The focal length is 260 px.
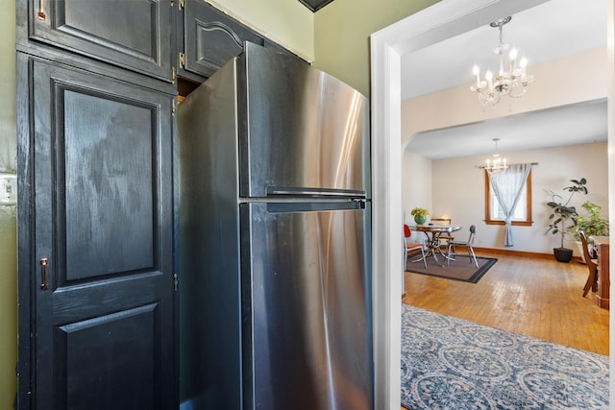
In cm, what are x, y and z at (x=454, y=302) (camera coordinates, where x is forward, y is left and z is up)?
(346, -192, -128)

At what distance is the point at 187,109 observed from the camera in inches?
46.2

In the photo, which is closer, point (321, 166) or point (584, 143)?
point (321, 166)

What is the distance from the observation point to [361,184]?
4.25 feet

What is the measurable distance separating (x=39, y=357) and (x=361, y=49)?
6.35 ft

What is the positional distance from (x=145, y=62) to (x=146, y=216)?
0.62 m

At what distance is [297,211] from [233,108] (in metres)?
0.41

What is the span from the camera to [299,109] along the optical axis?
98 centimetres

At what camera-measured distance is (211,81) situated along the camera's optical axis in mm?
1004

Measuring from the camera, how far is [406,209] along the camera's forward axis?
6.67 metres

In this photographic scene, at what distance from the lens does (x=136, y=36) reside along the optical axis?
104cm

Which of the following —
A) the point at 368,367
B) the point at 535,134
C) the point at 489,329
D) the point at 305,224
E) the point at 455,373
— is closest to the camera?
the point at 305,224

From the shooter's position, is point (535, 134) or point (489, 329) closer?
point (489, 329)

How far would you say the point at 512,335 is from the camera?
8.49 ft

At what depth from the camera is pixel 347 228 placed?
3.82 ft

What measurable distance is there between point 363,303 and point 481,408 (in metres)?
1.26

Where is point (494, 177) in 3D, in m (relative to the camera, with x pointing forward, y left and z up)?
(6.82, -4.82, 0.72)

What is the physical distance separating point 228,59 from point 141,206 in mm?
851

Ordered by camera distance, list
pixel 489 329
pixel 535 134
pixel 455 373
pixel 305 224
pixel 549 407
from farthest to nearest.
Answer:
pixel 535 134, pixel 489 329, pixel 455 373, pixel 549 407, pixel 305 224

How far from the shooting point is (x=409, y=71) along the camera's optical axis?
2.95 metres

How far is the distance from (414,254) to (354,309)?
608 cm

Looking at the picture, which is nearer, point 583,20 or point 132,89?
point 132,89

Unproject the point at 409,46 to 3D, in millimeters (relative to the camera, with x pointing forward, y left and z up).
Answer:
(1373, -531, 823)
